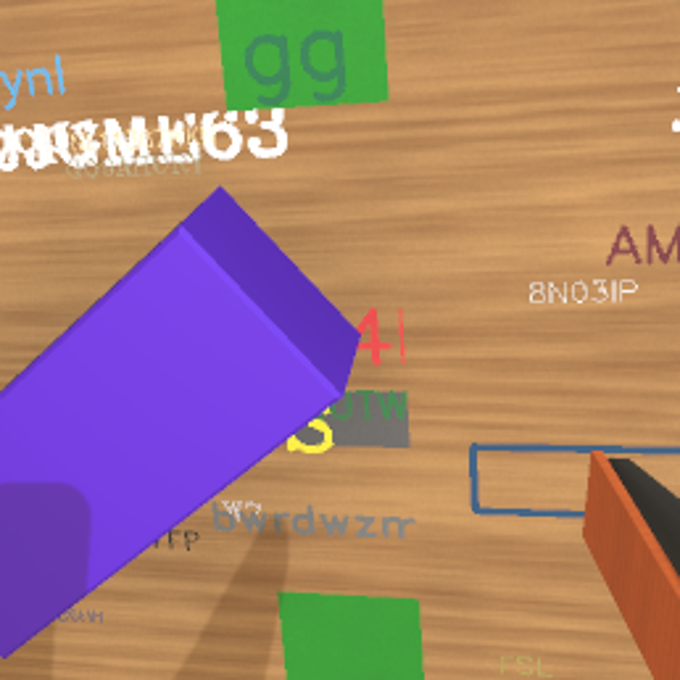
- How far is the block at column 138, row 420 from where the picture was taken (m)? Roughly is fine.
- Around 0.17 m.
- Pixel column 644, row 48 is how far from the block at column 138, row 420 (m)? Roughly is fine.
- It's about 0.11 m.
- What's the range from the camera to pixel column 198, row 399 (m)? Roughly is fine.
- Somewhere near 0.17 m.
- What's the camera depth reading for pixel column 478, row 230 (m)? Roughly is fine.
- Close to 0.18 m.
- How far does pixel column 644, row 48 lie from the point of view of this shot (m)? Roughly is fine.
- 0.17 m from the camera.
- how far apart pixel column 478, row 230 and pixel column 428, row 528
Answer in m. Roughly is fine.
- About 0.06 m.
